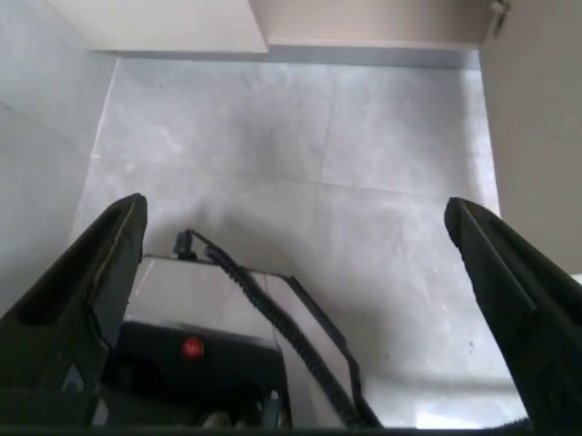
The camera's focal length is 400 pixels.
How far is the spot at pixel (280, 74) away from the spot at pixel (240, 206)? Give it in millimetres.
Approximately 292 mm
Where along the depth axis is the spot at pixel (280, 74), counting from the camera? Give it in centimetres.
Approximately 83.7 cm
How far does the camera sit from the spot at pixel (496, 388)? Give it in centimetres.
Approximately 68.0 cm
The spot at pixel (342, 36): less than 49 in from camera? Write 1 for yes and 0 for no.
1
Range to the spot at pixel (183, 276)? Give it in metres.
Approximately 0.568 m
